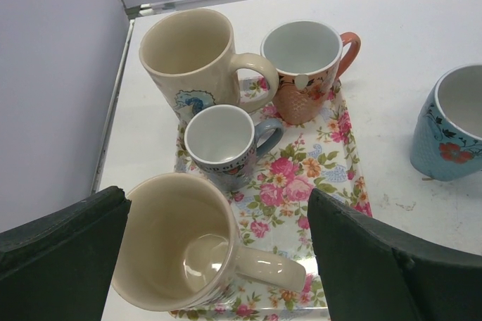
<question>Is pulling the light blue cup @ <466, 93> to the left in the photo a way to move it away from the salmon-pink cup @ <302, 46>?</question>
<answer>No.</answer>
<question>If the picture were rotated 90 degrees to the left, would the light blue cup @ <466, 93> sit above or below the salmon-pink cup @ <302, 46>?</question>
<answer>Above.</answer>
